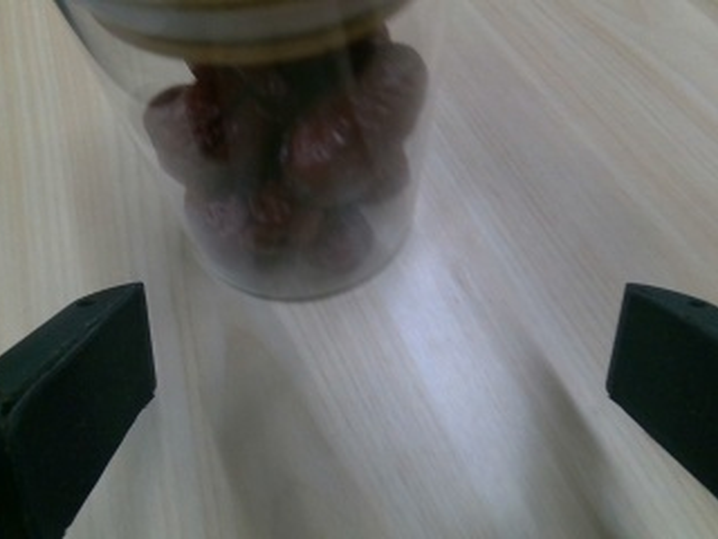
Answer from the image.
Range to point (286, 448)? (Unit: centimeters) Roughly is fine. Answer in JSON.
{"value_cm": 12}
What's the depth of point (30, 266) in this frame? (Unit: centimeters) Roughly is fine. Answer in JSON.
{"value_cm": 14}
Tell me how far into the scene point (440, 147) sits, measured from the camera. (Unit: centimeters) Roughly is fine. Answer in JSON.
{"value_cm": 17}
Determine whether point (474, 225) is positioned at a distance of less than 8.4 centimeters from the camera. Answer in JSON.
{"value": false}
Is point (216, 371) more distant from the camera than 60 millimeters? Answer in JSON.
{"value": true}
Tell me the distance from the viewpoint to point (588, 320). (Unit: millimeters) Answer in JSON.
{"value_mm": 135}
